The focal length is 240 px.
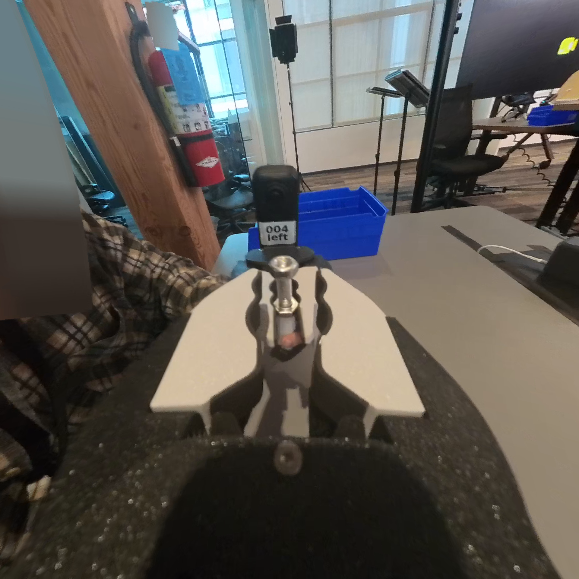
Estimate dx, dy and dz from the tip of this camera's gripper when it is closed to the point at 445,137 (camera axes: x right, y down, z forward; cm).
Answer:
(140.0, -135.5, 203.5)

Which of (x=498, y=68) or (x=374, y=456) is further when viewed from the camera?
(x=498, y=68)

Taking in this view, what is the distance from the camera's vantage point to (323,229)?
0.498m

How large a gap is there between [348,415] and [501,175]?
4.734 m

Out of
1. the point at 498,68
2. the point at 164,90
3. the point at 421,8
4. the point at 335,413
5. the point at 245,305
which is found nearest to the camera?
the point at 335,413

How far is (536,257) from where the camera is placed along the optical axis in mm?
441

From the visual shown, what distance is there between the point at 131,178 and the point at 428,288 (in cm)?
78.0

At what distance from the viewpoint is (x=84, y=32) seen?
50.2 cm

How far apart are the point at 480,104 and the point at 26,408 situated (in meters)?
5.765

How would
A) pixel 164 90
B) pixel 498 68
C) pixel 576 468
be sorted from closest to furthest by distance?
pixel 576 468
pixel 164 90
pixel 498 68

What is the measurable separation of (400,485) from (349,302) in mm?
63

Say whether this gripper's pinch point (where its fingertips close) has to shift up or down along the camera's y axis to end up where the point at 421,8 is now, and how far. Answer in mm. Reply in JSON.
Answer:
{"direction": "up", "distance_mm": 4097}

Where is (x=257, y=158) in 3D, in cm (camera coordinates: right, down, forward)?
(-55.5, -231.0, 428.2)

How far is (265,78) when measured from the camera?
3596 millimetres

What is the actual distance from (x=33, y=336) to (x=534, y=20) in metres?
4.894

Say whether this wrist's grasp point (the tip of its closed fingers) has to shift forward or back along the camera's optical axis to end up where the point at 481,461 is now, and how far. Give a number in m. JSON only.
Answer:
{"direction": "back", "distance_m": 0.091}

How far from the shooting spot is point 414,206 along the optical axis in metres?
1.263

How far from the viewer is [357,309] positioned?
0.096 meters

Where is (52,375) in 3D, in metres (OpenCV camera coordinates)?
(-0.242, 0.088, 0.248)

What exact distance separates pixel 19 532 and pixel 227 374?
29.8 cm

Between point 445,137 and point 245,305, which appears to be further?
point 445,137

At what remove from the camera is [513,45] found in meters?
2.796

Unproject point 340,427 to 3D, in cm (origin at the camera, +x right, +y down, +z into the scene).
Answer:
(1.2, 3.3, 5.8)

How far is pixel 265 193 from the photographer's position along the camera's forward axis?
9.19 inches

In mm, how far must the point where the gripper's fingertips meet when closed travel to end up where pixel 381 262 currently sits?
423

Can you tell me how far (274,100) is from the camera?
3.784m

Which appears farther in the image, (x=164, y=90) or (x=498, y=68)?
(x=498, y=68)
